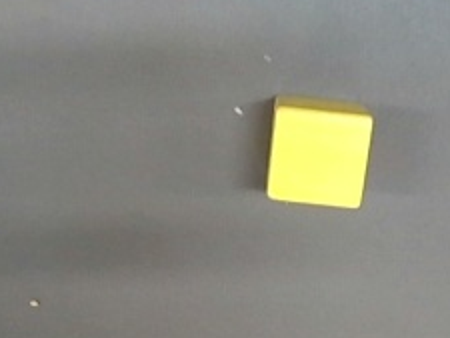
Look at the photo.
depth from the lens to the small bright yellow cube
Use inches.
Depth: 15.6 inches.

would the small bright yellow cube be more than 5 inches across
No

